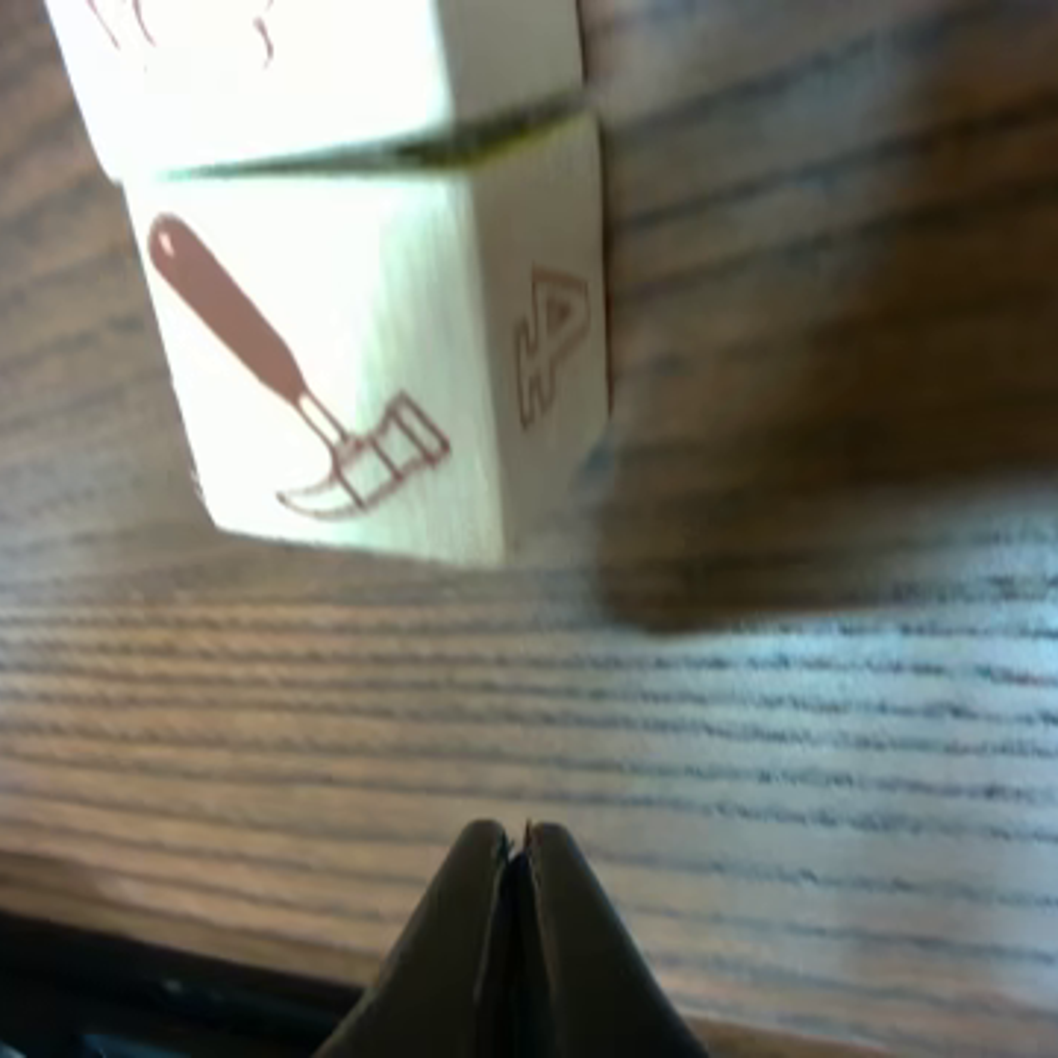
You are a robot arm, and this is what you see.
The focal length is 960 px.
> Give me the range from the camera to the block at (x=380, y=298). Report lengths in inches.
Around 2.7 in.
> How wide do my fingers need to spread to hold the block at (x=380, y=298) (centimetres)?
Around 3.9 cm.
